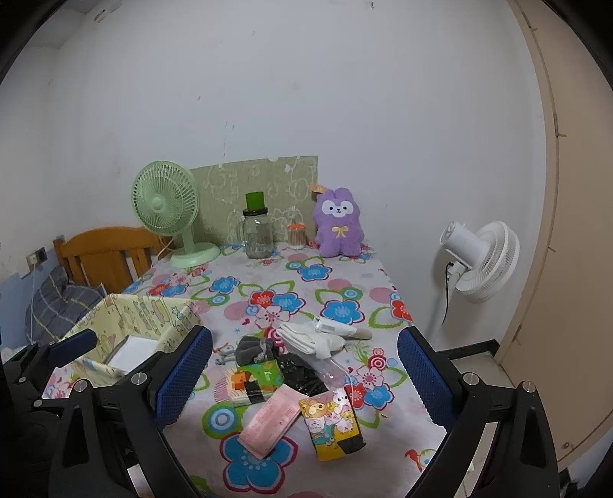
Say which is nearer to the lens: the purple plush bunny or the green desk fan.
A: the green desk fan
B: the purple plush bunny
A

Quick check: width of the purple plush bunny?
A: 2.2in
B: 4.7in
B

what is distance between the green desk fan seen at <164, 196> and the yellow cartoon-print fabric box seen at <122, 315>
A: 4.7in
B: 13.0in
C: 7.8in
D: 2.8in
B

